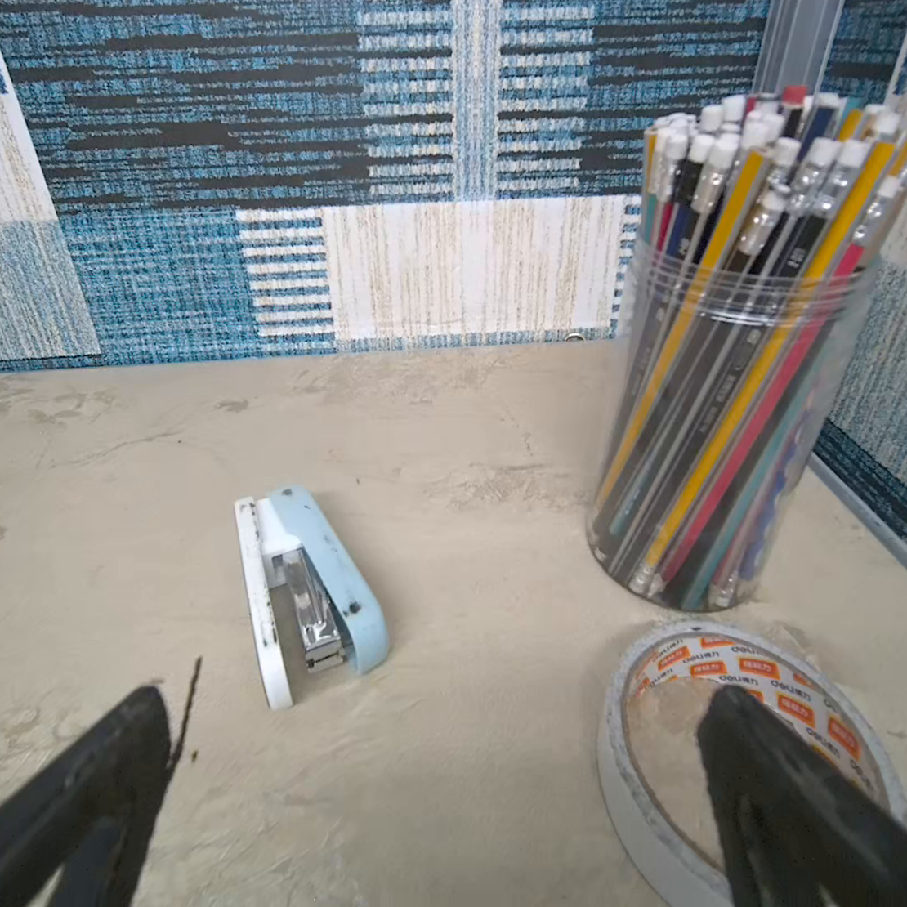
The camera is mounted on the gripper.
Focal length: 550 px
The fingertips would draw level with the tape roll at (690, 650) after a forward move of 9.7 cm.
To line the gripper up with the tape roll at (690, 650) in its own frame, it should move 10.0 cm right and 9.1 cm down.
